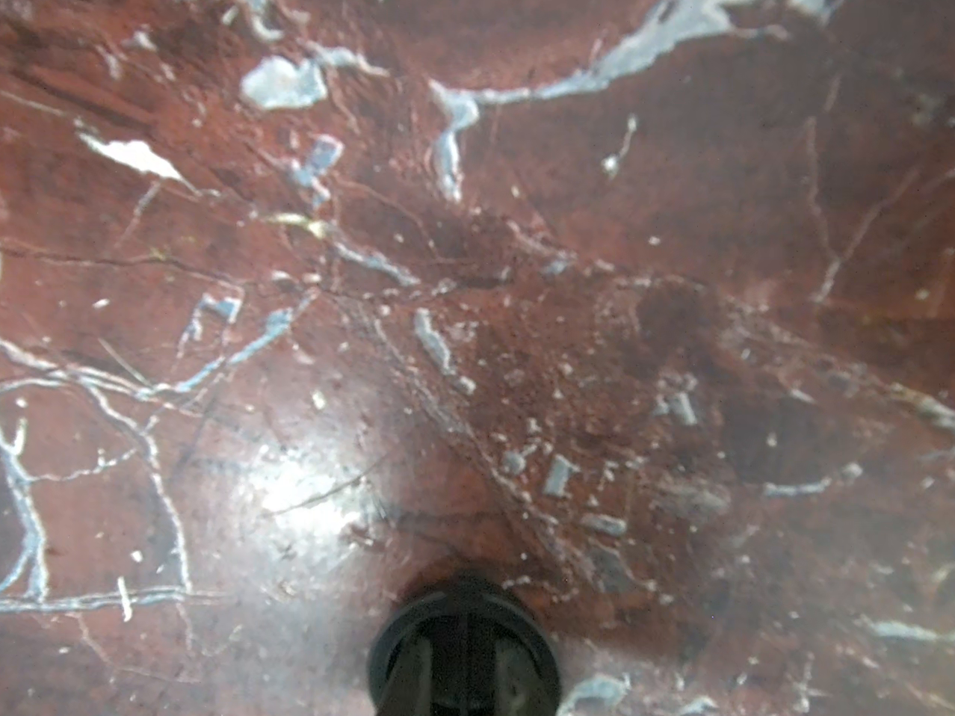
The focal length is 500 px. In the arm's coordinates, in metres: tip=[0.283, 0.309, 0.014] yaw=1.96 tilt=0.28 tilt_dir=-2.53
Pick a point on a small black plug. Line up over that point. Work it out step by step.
Small black plug: at (465, 620)
Spot straight below the gripper: (462, 663)
Offset right in the picture ≈ 0.001 m
Offset up in the picture ≈ 0.008 m
Picture right, in the arm's axes = (cos(yaw), sin(yaw)) = (cos(1.96), sin(1.96)) = (-0.379, 0.925)
Picture up, in the arm's axes = (-sin(yaw), cos(yaw)) = (-0.925, -0.379)
Move = offset right · picture right + offset up · picture up = 0.001 · (-0.379, 0.925) + 0.008 · (-0.925, -0.379) = (-0.008, -0.002) m
New position = tip + move = (0.283, 0.309) + (-0.008, -0.002) = (0.275, 0.307) m
Distance to move = √((-0.008)² + (-0.002)²) = 0.008 m
Lined up already (within 0.02 m)? 0.008 < 0.02, so yes
